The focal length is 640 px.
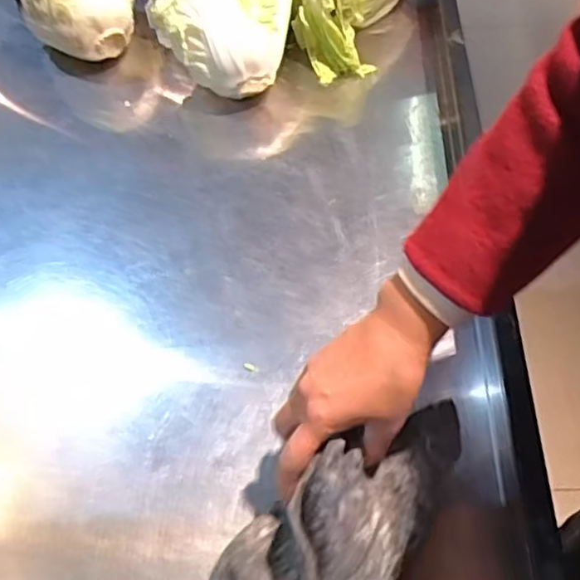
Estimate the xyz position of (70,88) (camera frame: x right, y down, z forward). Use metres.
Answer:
(-0.302, -0.280, 0.923)

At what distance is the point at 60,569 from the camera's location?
496mm

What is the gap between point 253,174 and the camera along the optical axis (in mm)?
746

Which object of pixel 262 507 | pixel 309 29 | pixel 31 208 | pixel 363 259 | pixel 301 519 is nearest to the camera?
pixel 301 519

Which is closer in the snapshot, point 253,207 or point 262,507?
point 262,507

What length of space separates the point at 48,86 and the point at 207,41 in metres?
0.273

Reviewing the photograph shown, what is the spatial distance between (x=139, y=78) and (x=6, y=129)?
18.8 centimetres

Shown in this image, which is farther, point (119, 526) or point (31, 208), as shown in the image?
point (31, 208)

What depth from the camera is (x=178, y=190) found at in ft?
2.459

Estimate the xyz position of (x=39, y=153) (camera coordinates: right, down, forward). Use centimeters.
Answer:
(-30.6, -16.9, 82.5)

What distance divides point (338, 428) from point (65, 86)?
0.717m

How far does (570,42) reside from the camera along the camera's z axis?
1.075 feet

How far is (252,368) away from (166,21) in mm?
457

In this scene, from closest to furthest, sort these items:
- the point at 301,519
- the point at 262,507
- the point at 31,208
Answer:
the point at 301,519, the point at 262,507, the point at 31,208

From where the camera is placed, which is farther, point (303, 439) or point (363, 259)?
point (363, 259)

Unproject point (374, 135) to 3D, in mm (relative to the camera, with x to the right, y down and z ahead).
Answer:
(103, -188, 775)

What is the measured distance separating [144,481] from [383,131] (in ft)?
1.590

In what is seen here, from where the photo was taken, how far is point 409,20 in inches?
38.32

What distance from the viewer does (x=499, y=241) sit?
1.155 feet

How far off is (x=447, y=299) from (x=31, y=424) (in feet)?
1.453

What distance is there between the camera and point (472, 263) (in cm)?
35.8

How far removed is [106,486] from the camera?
53.4 centimetres

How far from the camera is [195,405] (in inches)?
22.43
